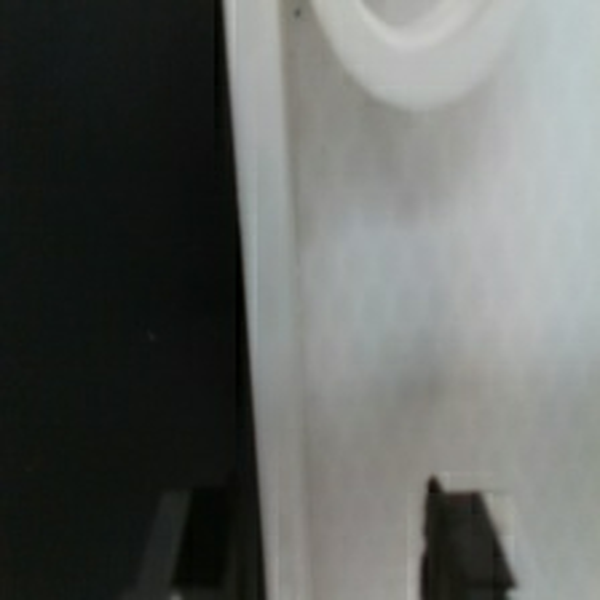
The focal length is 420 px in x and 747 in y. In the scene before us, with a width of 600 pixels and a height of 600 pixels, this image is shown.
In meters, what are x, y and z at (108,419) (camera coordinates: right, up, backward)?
(-0.045, -0.016, -0.097)

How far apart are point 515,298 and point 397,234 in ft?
0.084

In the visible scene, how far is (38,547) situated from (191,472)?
0.040 m

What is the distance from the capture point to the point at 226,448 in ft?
0.323

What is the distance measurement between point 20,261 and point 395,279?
7.9cm

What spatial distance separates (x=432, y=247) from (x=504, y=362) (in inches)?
0.86

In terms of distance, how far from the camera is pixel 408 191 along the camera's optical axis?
0.083 metres

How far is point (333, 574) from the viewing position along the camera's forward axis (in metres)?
0.100

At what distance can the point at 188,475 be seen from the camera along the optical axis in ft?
0.327

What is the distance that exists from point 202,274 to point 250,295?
3.2 centimetres

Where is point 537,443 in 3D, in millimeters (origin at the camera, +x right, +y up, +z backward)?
(51, -18, -93)

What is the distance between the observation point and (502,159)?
82 mm

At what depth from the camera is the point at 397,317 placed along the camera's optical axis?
0.288ft

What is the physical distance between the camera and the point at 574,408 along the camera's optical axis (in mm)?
92

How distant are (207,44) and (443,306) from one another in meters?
0.055

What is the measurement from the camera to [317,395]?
0.091m

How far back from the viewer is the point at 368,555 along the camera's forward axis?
0.099 m

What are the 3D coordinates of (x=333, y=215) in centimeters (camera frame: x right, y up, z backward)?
(0.6, 0.9, -8.4)
